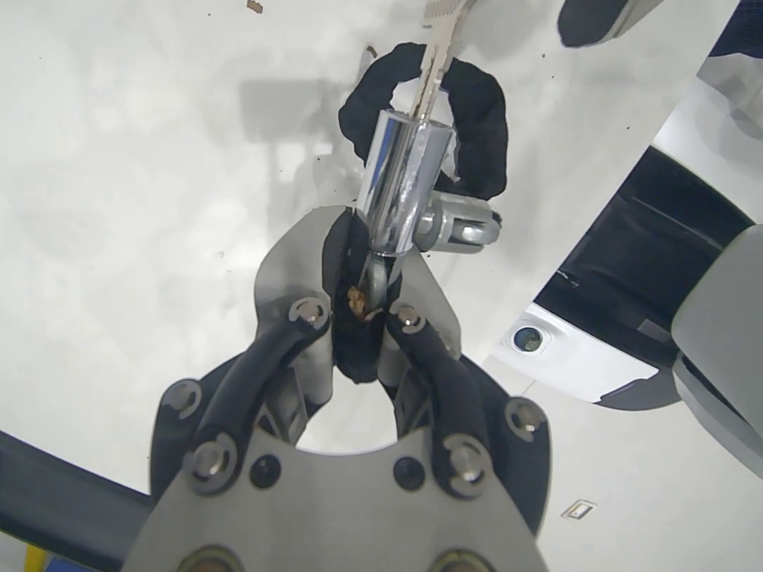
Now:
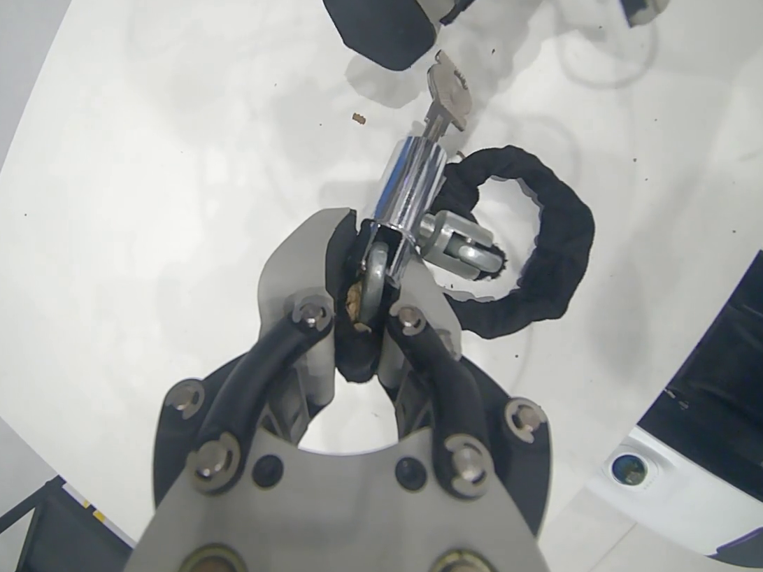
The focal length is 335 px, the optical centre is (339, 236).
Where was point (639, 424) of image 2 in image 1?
[535, 301]
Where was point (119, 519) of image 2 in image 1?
[68, 454]
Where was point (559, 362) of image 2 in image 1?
[467, 256]
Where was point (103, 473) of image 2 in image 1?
[40, 416]
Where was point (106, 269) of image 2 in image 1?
out of view
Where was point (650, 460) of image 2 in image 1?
[545, 330]
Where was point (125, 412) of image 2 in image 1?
[47, 356]
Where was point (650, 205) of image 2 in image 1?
[555, 102]
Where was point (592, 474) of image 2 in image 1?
[496, 344]
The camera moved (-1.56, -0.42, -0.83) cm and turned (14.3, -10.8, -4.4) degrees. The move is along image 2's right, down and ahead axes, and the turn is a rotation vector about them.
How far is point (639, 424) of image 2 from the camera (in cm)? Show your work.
Match in image 1: (535, 301)
Lens distortion: too large to triangulate
Depth ≈ 43.5 cm
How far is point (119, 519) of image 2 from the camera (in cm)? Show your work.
Match in image 1: (68, 454)
Lens distortion: too large to triangulate
Depth ≈ 32.8 cm
